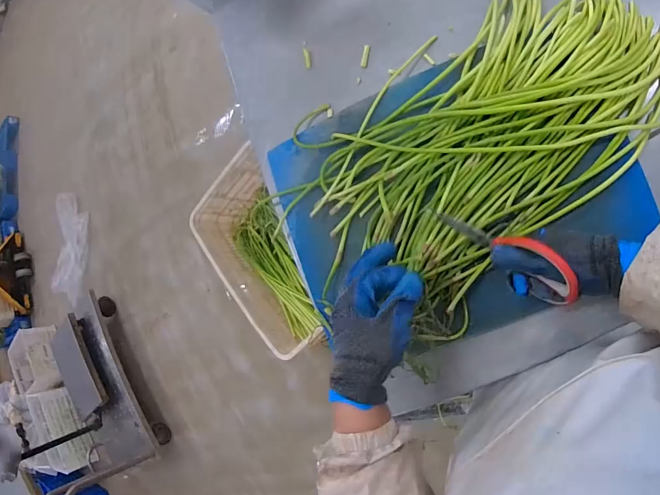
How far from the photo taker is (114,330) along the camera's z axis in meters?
2.181

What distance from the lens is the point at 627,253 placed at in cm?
27.2

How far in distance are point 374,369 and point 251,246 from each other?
1169 mm

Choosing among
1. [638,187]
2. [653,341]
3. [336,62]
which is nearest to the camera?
[653,341]

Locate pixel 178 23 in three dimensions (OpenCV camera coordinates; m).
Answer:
(-0.931, -1.272, 1.962)

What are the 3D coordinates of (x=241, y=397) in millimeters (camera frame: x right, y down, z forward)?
(-434, 699, 1778)

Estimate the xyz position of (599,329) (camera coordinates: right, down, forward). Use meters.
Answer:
(0.331, 0.106, 0.412)

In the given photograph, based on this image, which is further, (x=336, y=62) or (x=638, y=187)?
(x=336, y=62)

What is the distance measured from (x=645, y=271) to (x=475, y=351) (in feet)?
0.871

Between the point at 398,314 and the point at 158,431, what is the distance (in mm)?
2083

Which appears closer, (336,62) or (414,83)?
(414,83)

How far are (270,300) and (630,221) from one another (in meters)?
1.196

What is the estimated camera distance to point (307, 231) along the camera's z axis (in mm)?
557

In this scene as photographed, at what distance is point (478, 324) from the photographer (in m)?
0.473

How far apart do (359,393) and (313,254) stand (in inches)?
9.88

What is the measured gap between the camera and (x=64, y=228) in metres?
2.442

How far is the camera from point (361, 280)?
0.381 meters

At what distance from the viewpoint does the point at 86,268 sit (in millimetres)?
2414

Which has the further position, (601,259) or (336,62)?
(336,62)

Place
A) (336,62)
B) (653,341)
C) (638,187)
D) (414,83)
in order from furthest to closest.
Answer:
(336,62) > (414,83) > (638,187) > (653,341)

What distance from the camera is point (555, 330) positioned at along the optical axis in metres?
0.440

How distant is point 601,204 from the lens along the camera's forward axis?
15.23 inches

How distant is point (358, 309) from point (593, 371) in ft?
0.697
